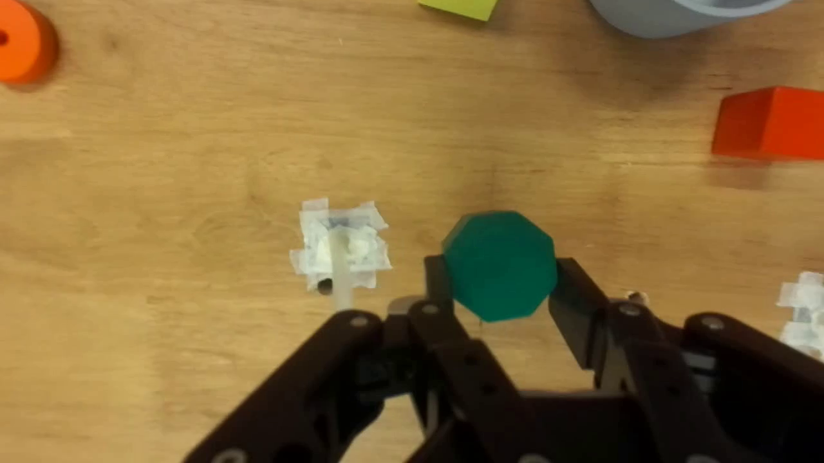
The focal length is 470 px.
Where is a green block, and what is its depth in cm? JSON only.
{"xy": [499, 249], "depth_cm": 15.7}
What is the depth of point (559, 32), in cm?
22.2
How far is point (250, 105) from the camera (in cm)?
22.2
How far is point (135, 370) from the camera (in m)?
0.24
